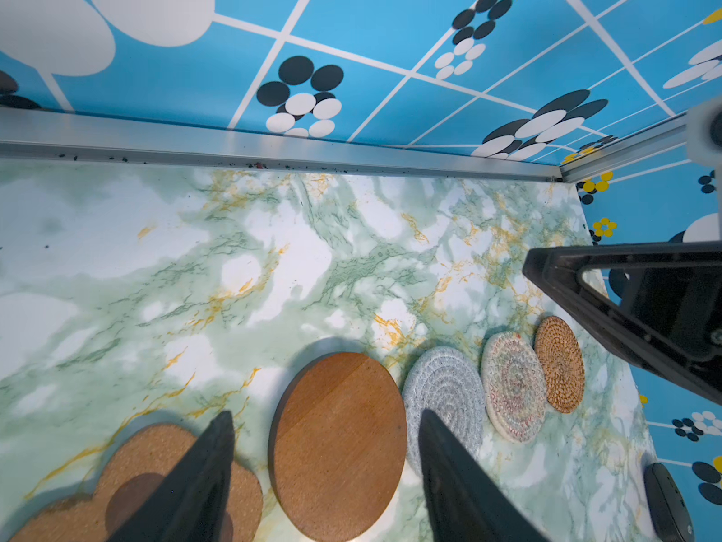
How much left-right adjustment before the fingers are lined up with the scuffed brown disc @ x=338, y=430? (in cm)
1.2 cm right

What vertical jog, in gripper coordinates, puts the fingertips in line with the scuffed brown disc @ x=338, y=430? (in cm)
11.1 cm down

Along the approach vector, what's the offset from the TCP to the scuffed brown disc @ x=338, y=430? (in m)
0.075 m

